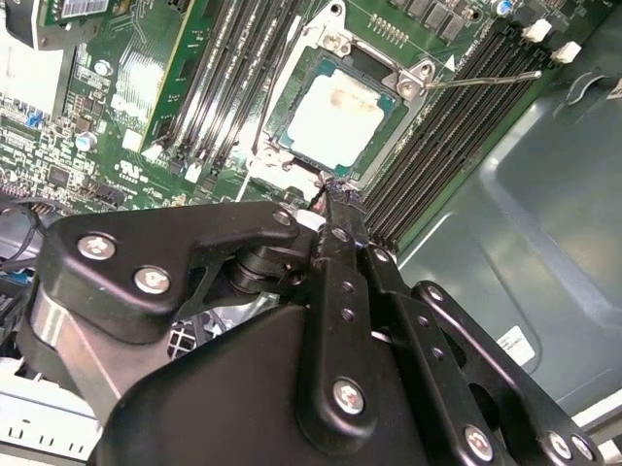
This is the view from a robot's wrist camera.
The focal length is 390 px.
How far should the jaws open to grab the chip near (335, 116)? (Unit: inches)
Approximately 1.7 in

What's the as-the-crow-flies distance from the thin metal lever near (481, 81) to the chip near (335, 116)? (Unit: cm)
Approximately 7.9 cm

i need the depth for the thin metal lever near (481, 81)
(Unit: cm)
Approximately 20.1 cm

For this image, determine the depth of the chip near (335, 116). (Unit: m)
Approximately 0.208 m

